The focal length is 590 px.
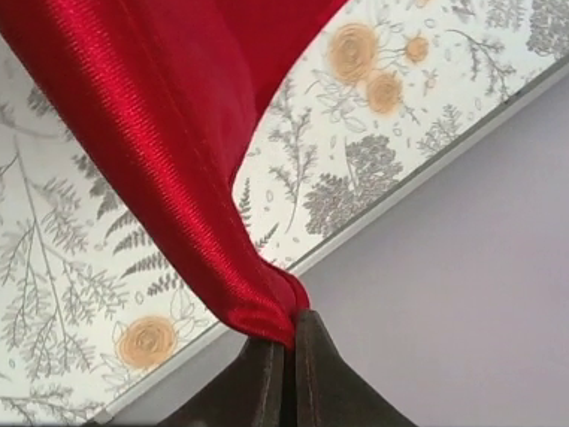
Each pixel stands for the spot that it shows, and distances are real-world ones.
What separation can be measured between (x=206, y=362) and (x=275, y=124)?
0.178m

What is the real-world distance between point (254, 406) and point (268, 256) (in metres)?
0.338

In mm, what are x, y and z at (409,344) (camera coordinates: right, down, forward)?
(87, 90, 400)

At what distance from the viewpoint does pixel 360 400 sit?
0.085 meters

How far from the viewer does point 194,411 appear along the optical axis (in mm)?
80

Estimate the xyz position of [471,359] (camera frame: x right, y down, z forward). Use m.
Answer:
(0.122, 0.095, 0.375)

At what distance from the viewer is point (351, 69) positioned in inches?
15.74

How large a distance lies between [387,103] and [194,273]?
1.106 ft

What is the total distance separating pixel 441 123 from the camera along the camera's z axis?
458mm

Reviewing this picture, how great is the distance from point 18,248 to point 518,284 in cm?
32.3

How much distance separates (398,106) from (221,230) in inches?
13.48

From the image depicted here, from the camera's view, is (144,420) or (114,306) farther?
(144,420)

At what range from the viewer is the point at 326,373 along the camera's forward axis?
0.096 m

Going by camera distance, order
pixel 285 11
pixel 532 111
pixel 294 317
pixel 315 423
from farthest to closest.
pixel 532 111
pixel 285 11
pixel 294 317
pixel 315 423

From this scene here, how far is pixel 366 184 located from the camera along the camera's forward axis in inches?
17.43

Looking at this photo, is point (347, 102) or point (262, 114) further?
point (347, 102)

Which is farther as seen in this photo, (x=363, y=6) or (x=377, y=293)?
(x=377, y=293)

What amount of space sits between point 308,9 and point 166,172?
287 mm

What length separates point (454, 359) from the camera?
1.244ft

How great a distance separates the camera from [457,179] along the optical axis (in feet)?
1.666

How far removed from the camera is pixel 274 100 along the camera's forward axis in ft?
1.246

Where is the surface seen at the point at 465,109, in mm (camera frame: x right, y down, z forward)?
(143, -82, 466)

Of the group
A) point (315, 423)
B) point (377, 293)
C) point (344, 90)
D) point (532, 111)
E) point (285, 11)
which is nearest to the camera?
point (315, 423)
